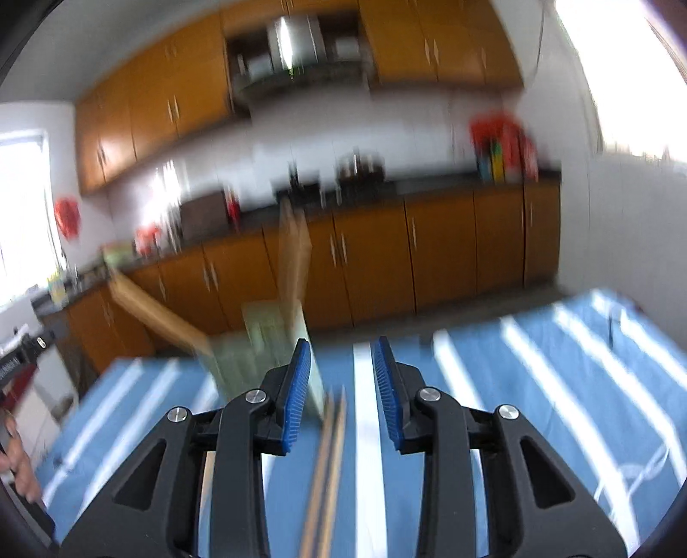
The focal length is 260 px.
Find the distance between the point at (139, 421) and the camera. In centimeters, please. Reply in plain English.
In this image, the depth of the point at (139, 421) is roughly 31.4 centimeters.
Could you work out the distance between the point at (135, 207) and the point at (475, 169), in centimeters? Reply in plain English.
As the crow flies, the point at (135, 207) to the point at (475, 169) is 292.8 centimeters.
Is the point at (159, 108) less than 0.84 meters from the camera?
No
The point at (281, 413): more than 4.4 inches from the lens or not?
No
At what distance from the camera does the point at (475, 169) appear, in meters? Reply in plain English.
The point at (475, 169) sits 1.778 meters from the camera.
